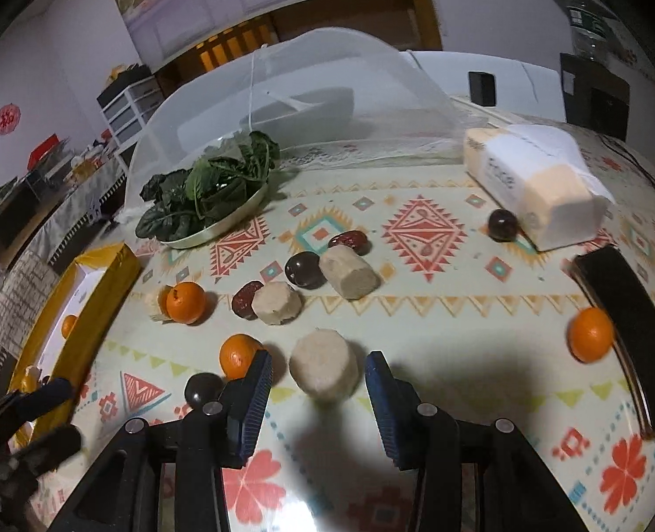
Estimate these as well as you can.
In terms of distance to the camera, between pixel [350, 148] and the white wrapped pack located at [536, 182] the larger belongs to pixel [350, 148].
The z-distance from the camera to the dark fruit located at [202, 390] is 14.0 centimetres.
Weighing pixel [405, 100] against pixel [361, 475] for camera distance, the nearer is pixel [361, 475].
